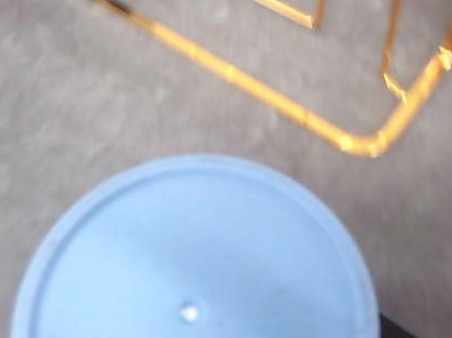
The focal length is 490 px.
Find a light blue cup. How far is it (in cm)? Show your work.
Position in the image: (195, 331)
Endpoints: (15, 312), (377, 312)
Apparent size = 377 − 15 = 362 px
Actual size ≈ 5.9 cm
Distance = focal length × actual size ÷ apparent size = 490 × 5.9 ÷ 362 = 8.0 cm
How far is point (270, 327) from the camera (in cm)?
8.0
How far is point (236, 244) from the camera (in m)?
0.086
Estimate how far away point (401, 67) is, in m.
0.215
